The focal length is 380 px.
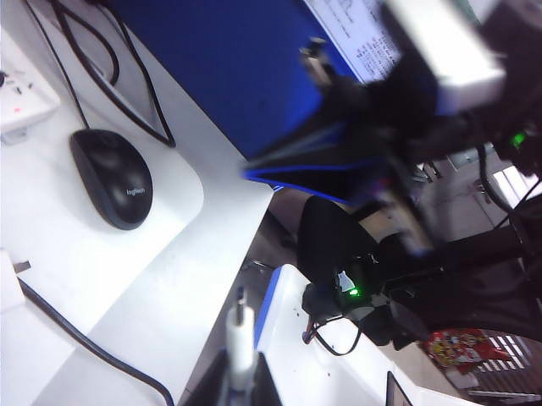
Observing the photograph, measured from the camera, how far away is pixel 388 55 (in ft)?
1.737

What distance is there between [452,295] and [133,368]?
55.50 inches

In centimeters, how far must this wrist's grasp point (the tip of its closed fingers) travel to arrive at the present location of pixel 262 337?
47.2

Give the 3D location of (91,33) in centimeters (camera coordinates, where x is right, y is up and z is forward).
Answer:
(-25.5, 23.4, 52.8)

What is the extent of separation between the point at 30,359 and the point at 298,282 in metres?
0.431

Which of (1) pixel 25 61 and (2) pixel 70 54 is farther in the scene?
(2) pixel 70 54

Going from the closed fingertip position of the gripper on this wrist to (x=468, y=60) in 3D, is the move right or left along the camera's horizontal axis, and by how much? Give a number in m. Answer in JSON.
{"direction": "right", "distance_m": 0.096}

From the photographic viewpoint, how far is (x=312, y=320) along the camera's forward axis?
2.066 ft

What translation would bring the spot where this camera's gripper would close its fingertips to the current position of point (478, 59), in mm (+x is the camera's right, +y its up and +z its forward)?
(100, 104, 81)

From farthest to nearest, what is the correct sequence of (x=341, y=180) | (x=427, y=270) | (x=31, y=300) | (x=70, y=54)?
(x=427, y=270), (x=70, y=54), (x=31, y=300), (x=341, y=180)

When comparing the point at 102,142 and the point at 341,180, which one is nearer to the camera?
the point at 341,180

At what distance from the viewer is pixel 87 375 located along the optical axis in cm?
31.8

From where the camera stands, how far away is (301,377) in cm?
56.5

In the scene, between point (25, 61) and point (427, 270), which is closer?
point (25, 61)

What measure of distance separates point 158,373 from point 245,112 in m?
0.412

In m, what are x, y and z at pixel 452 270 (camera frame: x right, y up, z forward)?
(0.237, -0.090, 0.526)

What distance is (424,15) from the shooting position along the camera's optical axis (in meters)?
0.180

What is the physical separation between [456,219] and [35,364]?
2.196 metres

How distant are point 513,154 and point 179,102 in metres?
0.480

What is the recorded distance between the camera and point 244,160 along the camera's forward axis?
680 millimetres

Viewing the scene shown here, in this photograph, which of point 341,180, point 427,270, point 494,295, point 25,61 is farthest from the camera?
point 494,295

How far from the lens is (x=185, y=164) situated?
499 mm

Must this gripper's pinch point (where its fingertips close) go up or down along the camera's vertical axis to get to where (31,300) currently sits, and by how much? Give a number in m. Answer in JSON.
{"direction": "down", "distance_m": 0.038}

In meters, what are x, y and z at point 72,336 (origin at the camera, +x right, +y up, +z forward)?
(-0.168, -0.108, 0.315)

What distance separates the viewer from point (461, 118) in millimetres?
259

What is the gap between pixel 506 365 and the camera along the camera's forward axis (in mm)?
2601

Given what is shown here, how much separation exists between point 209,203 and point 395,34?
0.410 metres
